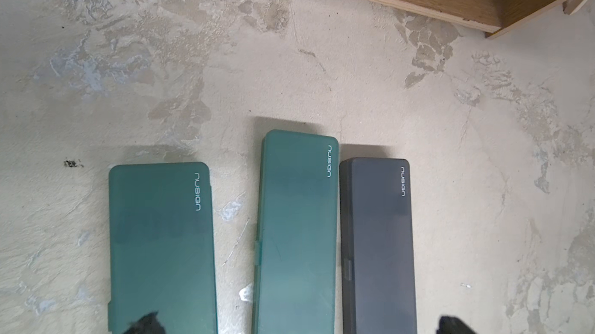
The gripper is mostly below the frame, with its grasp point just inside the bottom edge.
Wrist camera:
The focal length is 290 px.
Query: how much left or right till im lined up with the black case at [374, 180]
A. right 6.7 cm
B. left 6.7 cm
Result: A
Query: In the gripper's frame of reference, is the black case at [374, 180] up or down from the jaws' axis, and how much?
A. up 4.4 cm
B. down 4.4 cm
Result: B
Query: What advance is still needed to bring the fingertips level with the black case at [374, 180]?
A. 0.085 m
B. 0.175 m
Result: B
